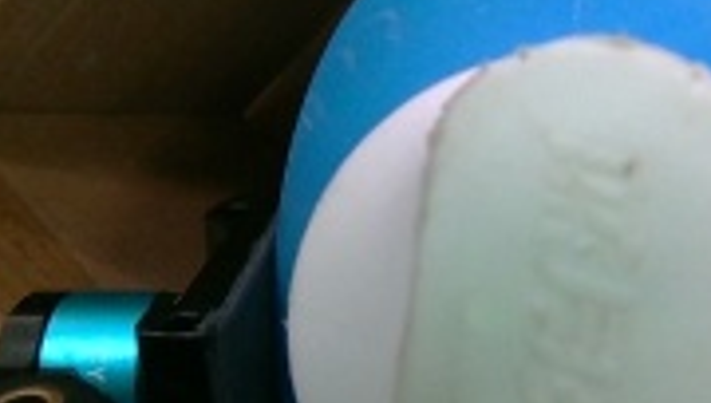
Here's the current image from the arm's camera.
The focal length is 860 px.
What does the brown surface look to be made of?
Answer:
It looks like wood or a wood-effect material.
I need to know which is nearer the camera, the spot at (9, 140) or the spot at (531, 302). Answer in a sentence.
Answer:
The nearer one is the spot at (531, 302).
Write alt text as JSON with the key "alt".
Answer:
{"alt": "Blurry close-up of a pale green rounded piece with raised markings over a blue and white curved object, beside a black and turquoise part"}
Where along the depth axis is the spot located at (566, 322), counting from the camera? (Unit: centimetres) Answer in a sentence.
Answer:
That's 6.3 cm.
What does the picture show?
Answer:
A blurry close-up of a rounded pale green piece with raised lettering in front of a white and blue curved object, with a black and shiny turquoise part at the lower left and a brown surface behind.
